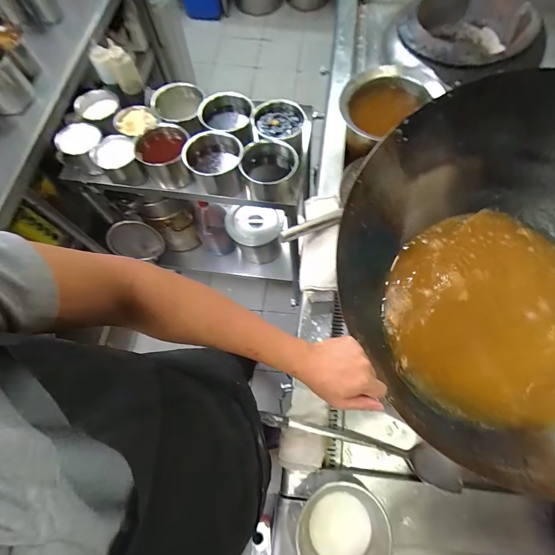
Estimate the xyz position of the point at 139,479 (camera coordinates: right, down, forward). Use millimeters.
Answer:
(-81, 121, 181)

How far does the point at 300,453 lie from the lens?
2.084 feet

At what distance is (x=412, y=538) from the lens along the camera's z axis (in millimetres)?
558

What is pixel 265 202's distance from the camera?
0.897 m

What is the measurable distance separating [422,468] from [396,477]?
0.061 meters

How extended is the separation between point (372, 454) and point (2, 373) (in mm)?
704

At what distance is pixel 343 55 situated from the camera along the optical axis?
106.8 cm

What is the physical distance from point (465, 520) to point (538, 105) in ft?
2.574

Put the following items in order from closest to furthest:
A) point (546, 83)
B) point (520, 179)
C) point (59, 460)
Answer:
1. point (59, 460)
2. point (546, 83)
3. point (520, 179)

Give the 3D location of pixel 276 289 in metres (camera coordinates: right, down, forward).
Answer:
(0.003, 0.062, 1.464)

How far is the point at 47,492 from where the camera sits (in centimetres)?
18.4

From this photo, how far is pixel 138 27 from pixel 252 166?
41.63 inches

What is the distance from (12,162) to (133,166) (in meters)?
0.448

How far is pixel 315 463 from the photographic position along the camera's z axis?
2.043 feet

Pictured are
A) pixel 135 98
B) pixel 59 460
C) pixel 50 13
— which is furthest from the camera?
pixel 50 13

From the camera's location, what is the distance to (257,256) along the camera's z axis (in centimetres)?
138.8

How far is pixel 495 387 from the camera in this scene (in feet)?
1.839

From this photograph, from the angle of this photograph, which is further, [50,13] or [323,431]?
[50,13]

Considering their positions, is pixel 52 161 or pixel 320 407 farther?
pixel 52 161

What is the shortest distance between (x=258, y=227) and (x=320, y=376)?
0.953 m

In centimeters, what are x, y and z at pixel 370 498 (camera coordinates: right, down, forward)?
(17.9, 42.6, 54.7)

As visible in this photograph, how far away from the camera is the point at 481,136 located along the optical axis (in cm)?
58.2
